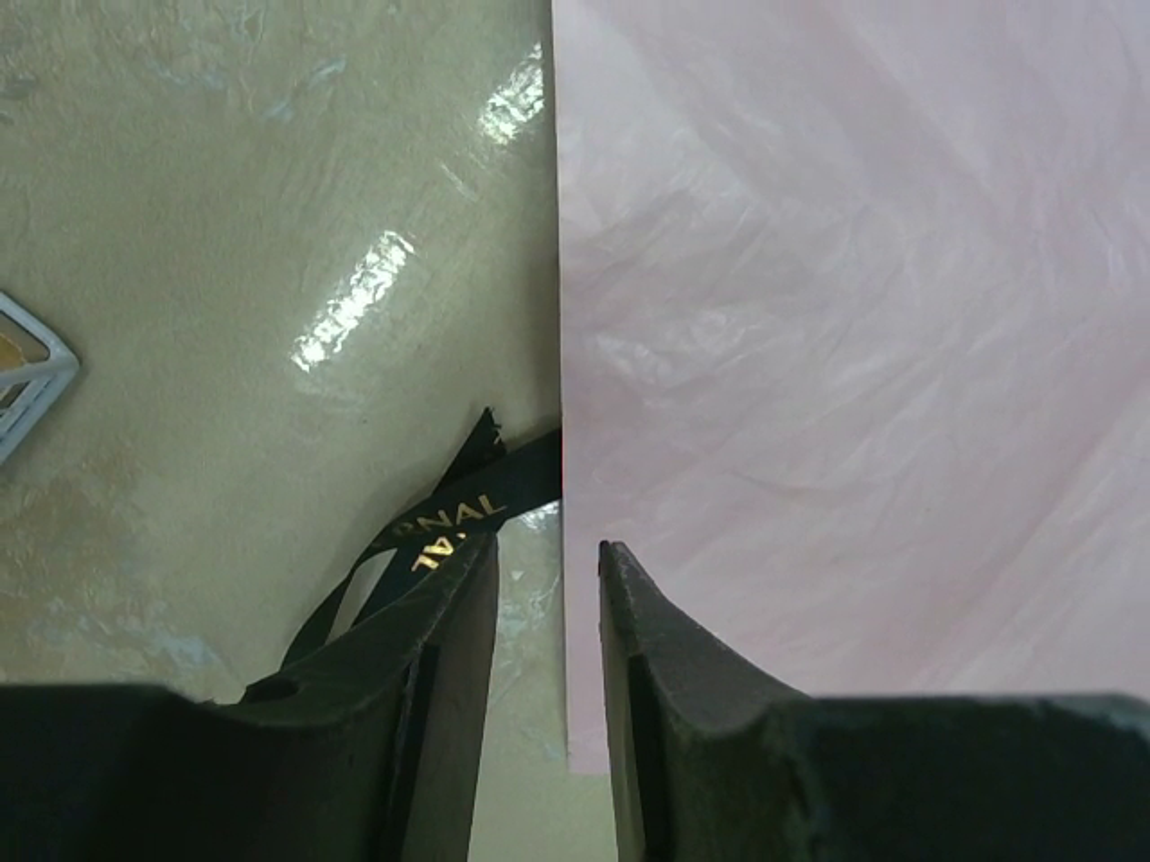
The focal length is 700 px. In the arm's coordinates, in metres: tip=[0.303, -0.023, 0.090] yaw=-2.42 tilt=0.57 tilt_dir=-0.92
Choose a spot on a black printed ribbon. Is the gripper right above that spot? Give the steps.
Black printed ribbon: at (489, 485)
Going straight down, the gripper lands at: (545, 453)
Error right in the image ≈ -0.017 m
Error up in the image ≈ -0.009 m
Image right, in the arm's axes = (cos(yaw), sin(yaw)) = (cos(-2.42), sin(-2.42)) = (-0.751, -0.661)
Image up, in the arm's axes = (-sin(yaw), cos(yaw)) = (0.661, -0.751)
Move = error right × image right + error up × image up = -0.017 × (-0.751, -0.661) + (-0.009) × (0.661, -0.751) = (0.007, 0.018) m
New position = tip + move = (0.303, -0.023) + (0.007, 0.018) = (0.310, -0.005) m
Distance to move = √(0.007² + 0.018²) = 0.019 m
Lined up (within 0.02 m)? 0.019 < 0.02, so yes
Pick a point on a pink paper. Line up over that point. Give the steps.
Pink paper: at (856, 223)
Going straight down, the gripper lands at: (545, 453)
Error right in the image ≈ 0.088 m
Error up in the image ≈ 0.069 m
Image right, in the arm's axes = (cos(yaw), sin(yaw)) = (cos(-2.42), sin(-2.42)) = (-0.751, -0.661)
Image up, in the arm's axes = (-sin(yaw), cos(yaw)) = (0.661, -0.751)
Move = error right × image right + error up × image up = 0.088 × (-0.751, -0.661) + 0.069 × (0.661, -0.751) = (-0.020, -0.110) m
New position = tip + move = (0.303, -0.023) + (-0.020, -0.110) = (0.283, -0.133) m
Distance to move = √((-0.020)² + (-0.110)²) = 0.112 m
Already lined up (within 0.02 m)? 0.112 ≥ 0.02, so no
